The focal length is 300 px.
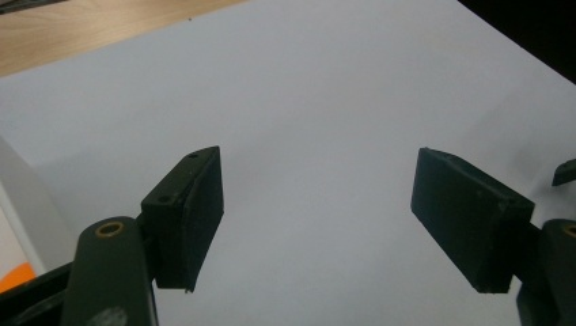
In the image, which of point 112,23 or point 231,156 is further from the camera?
point 112,23

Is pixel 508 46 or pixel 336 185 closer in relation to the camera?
pixel 336 185

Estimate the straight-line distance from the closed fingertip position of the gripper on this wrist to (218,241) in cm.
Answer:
12.4

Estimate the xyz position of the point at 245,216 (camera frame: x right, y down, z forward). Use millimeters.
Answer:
(-33, 40, 223)

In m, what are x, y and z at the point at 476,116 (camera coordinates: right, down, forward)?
(0.217, -0.054, 0.338)

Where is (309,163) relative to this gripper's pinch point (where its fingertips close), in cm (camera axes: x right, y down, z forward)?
(0.9, -0.7, 14.5)

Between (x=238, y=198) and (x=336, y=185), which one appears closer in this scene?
(x=238, y=198)

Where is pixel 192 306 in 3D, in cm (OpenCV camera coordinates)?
(-6.1, 9.2, 18.8)

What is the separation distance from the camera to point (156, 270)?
71mm

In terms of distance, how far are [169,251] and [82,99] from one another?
9.27 inches

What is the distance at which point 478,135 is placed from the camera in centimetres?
32.4

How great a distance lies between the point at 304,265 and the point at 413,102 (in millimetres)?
220

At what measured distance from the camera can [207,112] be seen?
0.262 m

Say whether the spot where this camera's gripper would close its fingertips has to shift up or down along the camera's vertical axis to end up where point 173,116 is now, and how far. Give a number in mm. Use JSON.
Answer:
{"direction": "up", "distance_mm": 48}

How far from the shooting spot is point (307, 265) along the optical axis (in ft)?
0.706

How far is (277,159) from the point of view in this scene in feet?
0.832

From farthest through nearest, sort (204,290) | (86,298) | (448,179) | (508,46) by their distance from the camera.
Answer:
(508,46), (204,290), (448,179), (86,298)

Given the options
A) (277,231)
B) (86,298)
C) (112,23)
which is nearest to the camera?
(86,298)

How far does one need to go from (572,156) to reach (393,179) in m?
0.245

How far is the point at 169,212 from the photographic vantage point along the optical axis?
0.067 m

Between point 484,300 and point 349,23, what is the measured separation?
32.7cm

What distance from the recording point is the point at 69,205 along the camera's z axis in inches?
7.99

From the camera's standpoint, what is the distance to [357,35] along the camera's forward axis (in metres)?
0.362

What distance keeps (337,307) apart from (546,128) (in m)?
0.347

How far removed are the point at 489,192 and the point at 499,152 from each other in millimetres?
305

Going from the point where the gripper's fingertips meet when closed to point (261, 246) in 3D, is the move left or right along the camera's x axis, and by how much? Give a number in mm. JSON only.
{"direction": "left", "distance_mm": 29}

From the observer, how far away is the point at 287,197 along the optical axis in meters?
0.238
